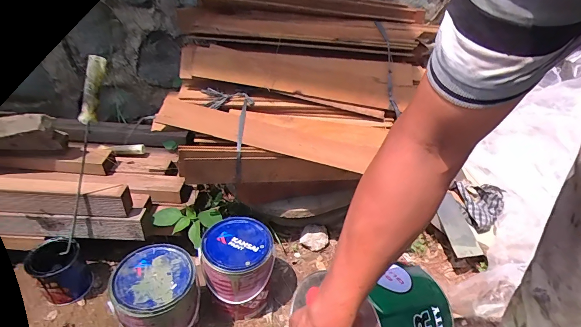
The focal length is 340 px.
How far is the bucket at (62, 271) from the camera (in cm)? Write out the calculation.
Endpoints: (43, 242), (82, 298)
Physical size ≈ 17.0 cm
Size in the image = √((82 − 43)² + (298 − 242)²) = 68 px
Depth = focal length × physical size ÷ size in the image = 340 × 17.0 ÷ 68 = 85.0 cm
